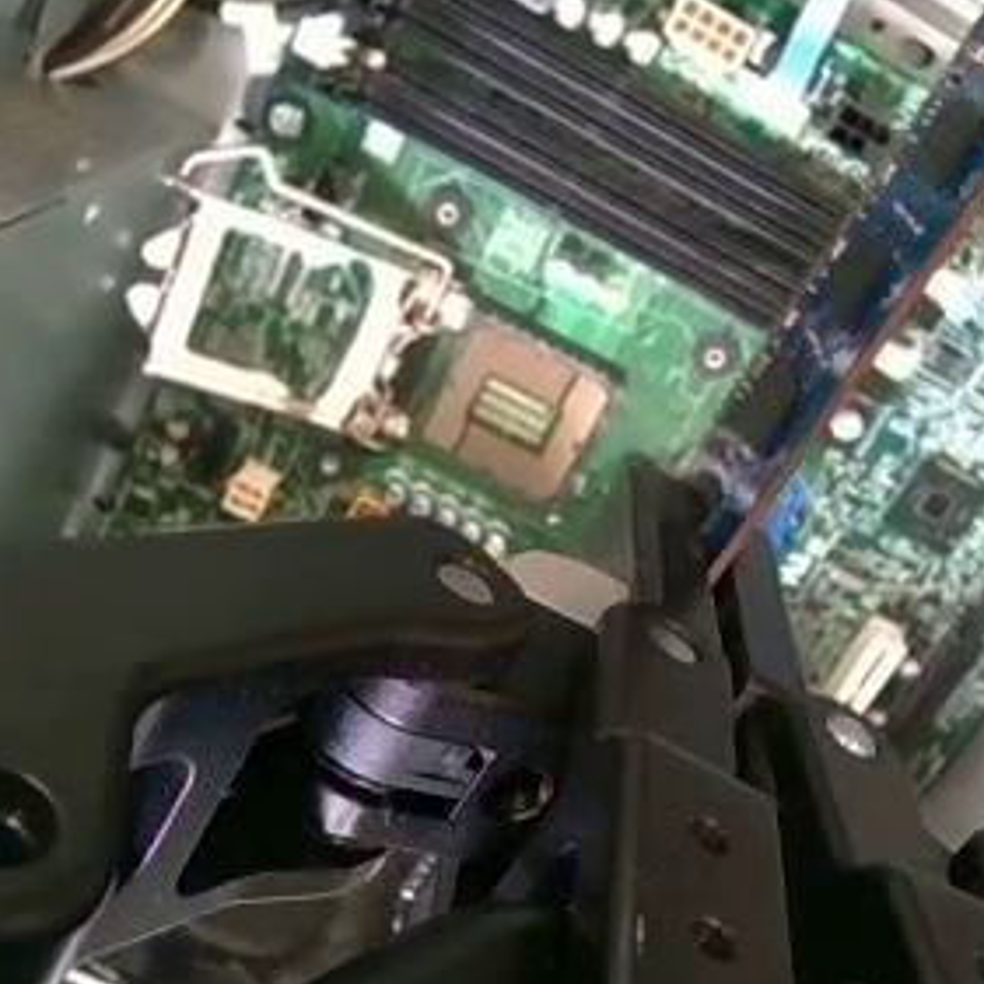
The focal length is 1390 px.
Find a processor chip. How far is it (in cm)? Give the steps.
Position in the image: (516, 411)
Edges: (446, 377), (587, 447)
Span in pixels = sqrt((587 - 446)^2 + (447 - 377)^2) = 157 px
Real span: about 4.1 cm
Depth = focal length * real span / span in pixels = 1390 * 4.1 / 157 = 36.3 cm
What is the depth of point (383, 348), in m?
0.349
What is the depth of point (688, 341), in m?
0.352
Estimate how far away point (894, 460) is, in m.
0.364
